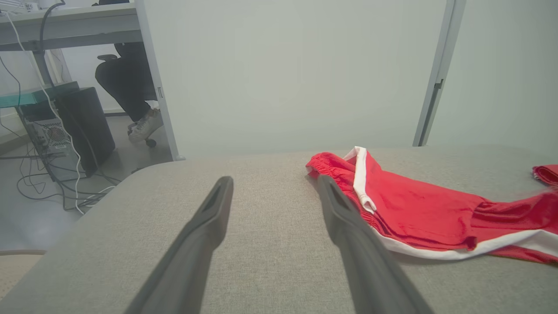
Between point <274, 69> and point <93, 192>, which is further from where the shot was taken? Point <93, 192>
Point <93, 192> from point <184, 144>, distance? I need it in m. 0.754 meters
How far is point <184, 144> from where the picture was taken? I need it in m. 0.859 meters
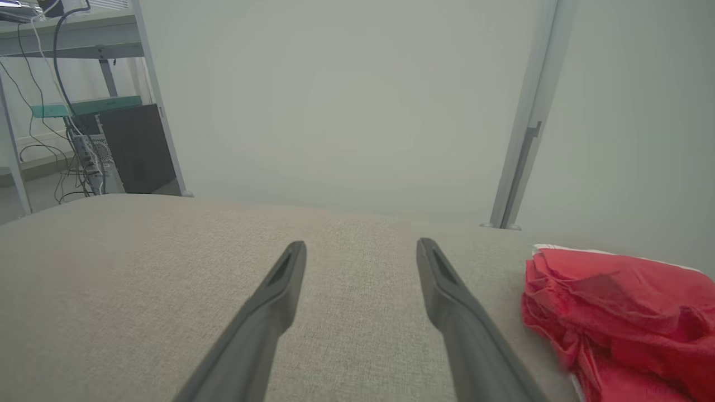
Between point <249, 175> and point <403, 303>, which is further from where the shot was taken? Point <249, 175>
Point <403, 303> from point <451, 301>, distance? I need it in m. 0.201 meters
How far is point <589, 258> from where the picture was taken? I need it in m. 0.247 meters
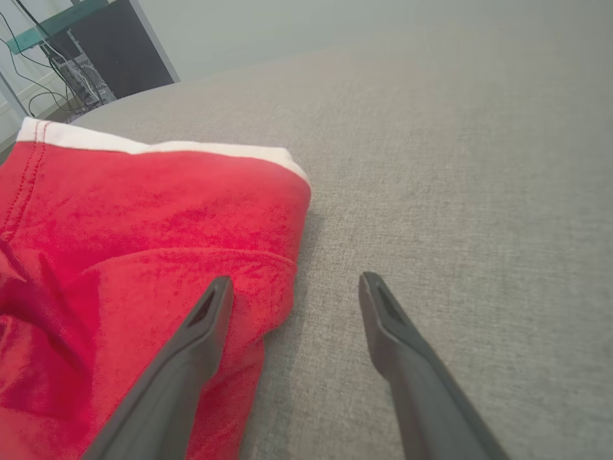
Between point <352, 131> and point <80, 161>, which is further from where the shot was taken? Point <352, 131>
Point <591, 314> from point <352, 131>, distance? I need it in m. 0.154 meters
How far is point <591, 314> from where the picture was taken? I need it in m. 0.102 meters
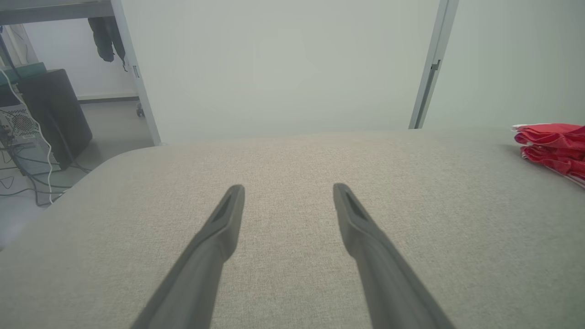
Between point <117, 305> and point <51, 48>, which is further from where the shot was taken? Point <51, 48>
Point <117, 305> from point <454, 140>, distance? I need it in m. 0.625 meters
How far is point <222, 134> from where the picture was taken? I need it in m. 0.850 meters
